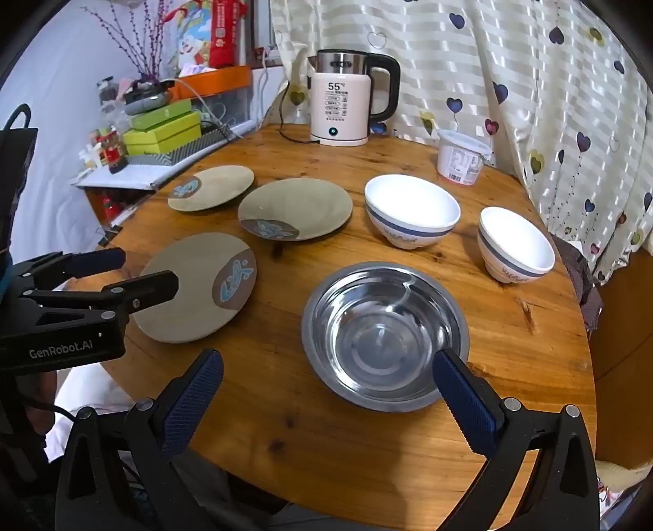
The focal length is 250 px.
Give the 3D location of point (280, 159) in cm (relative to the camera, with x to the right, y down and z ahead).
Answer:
(-9.2, -23.8, 46.4)

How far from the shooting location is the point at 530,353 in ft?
0.632

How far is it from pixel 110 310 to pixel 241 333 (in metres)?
0.138

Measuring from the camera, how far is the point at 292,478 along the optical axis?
0.135 m

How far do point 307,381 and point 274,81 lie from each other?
2.867 ft

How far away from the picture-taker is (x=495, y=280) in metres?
0.260

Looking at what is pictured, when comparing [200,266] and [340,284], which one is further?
[200,266]

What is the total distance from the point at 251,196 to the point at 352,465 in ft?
1.112

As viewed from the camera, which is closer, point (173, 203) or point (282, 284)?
point (282, 284)

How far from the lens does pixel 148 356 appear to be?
190mm

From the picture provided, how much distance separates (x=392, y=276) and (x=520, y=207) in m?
0.424

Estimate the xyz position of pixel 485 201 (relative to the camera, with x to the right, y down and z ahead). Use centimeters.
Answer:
(30.5, -14.5, 39.3)

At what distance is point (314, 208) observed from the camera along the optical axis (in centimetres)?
32.7

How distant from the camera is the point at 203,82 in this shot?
0.495 meters

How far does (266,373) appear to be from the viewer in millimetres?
191

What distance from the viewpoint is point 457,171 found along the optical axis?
16.08 inches

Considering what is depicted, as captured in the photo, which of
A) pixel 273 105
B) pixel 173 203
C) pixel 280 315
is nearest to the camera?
pixel 280 315
